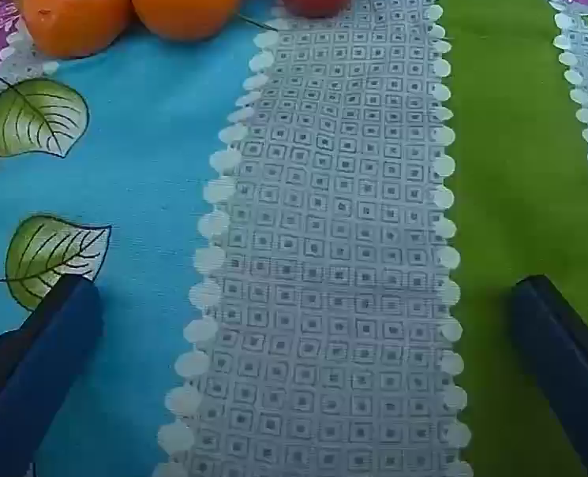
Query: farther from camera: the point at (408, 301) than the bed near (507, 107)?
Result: Nope
